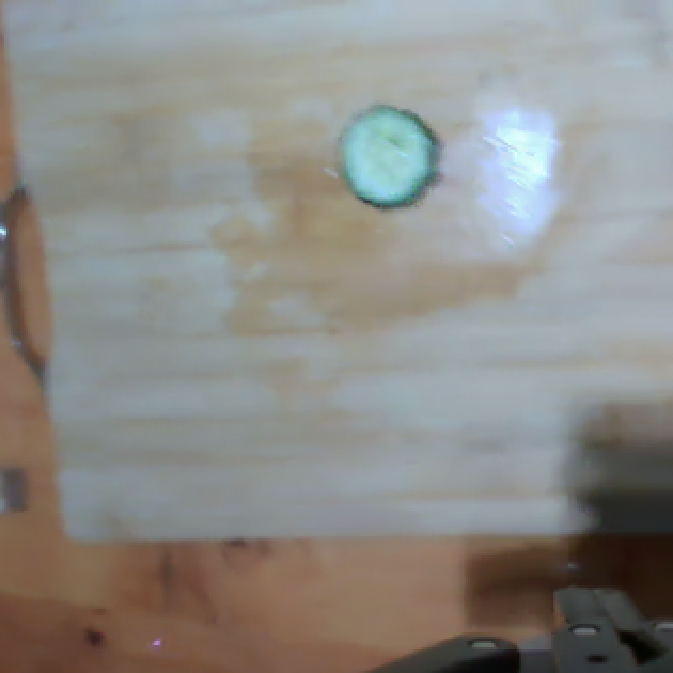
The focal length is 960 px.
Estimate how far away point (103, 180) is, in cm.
42.9
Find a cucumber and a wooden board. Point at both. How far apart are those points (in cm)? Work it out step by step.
Cucumber: at (387, 159), depth ~ 39.3 cm
Wooden board: at (370, 385), depth ~ 42.2 cm
Gap in the image plane ~ 9.3 cm
Depth gap = 42.2 - 39.3 = 2.9 cm
Distance = sqrt(gap in the image plane**2 + depth gap**2) = sqrt(9.3**2 + 2.9**2) = 9.7 cm
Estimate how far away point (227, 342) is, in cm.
42.9
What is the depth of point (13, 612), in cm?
48.1
